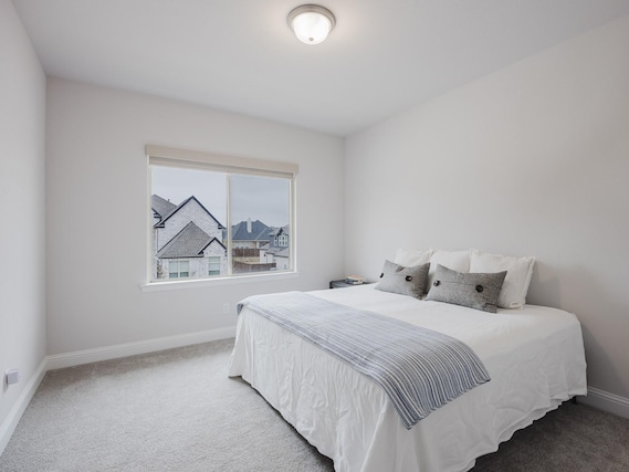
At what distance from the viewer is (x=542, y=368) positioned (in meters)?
1.83

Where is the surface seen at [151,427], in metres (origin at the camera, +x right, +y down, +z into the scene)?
(-1.00, 1.19, 2.03)

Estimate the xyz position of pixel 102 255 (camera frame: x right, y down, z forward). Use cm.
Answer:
(-199, 19, 311)

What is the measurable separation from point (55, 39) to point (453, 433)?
349 cm

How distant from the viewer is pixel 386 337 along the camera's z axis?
1.64 m

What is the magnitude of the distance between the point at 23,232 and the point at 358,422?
254 cm

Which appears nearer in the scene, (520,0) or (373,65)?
(520,0)

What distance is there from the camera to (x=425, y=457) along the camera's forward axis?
130 cm

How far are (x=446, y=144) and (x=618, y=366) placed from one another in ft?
7.30

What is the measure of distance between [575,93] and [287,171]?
289 centimetres

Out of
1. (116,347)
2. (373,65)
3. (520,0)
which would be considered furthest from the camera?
(116,347)

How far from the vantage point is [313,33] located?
6.85 ft

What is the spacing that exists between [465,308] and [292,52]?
2.32m

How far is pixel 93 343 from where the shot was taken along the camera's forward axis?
3.06 meters

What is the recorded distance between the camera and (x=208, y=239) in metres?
3.72

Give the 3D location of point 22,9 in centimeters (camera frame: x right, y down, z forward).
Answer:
(-181, -141, 207)

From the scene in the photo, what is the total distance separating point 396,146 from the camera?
3.73 m

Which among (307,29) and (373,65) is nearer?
(307,29)

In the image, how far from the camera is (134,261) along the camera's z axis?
128 inches

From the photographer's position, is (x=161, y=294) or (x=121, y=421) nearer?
(x=121, y=421)

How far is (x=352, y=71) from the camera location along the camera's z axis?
2.74 meters

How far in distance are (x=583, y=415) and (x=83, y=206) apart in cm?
428

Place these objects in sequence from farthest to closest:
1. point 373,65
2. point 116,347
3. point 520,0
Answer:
point 116,347
point 373,65
point 520,0
